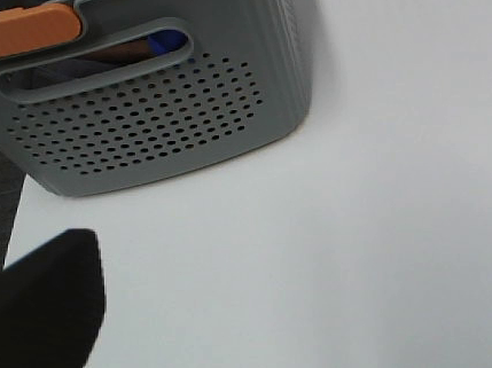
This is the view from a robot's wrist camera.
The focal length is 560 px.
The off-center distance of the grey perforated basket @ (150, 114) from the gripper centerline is 112 mm left.
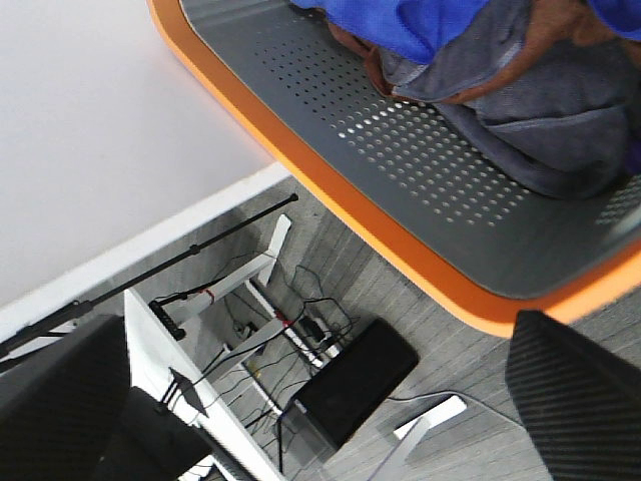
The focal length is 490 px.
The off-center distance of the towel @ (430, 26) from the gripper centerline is 82 mm right.
